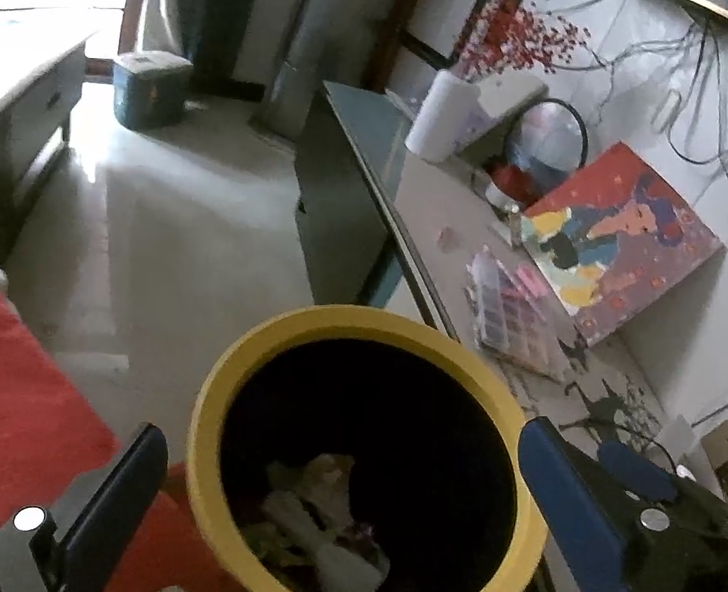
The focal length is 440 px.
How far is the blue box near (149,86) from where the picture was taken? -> 132.5 cm
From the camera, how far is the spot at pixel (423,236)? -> 67.7 cm
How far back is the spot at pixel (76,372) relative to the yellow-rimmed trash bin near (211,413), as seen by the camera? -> 48.3 cm
